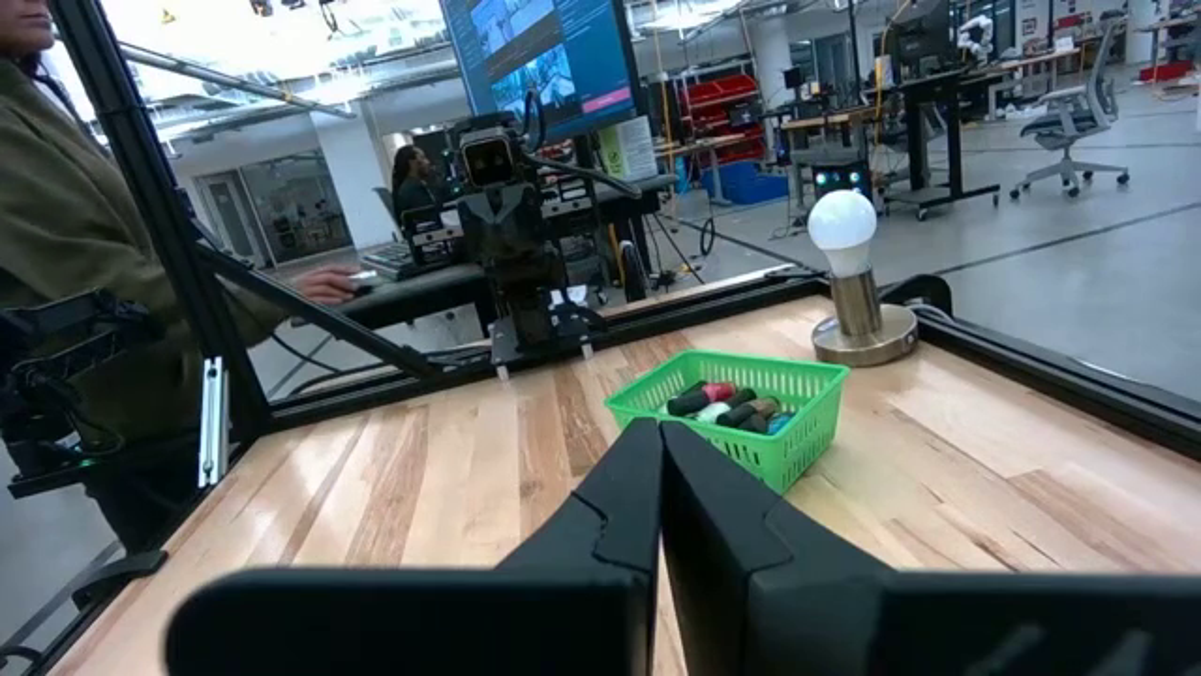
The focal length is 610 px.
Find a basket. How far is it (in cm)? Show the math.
Location: (770, 378)
Edges: (625, 386), (834, 435)
Span in pixels = sqrt((834 - 625)^2 + (435 - 386)^2) = 215 px
True span ≈ 16.2 cm
Distance from the camera = focal length * true span / span in pixels = 610 * 16.2 / 215 = 46.0 cm
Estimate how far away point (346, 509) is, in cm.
51.3
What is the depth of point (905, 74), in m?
3.63
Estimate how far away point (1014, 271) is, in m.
2.99
